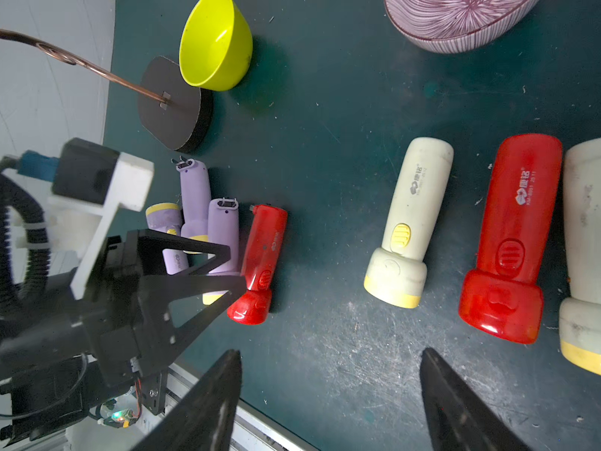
Prompt: Quick one: depth of the cream flashlight at [408, 230] in millimeters?
Response: 182 mm.

Prompt: The spot at pixel [133, 181] or the spot at pixel [585, 240], farther from camera?
Response: The spot at pixel [133, 181].

Prompt: How far apart are the spot at pixel [557, 24] and the cream flashlight at [408, 230] in real space, point to point in millimeters?
Response: 178 mm.

